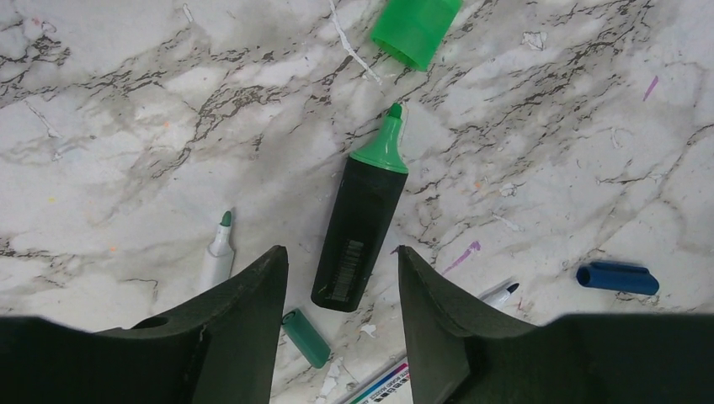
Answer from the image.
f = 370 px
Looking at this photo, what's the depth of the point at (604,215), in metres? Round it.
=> 0.19 m
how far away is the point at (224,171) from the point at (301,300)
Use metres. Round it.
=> 0.07 m
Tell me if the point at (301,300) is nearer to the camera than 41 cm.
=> yes
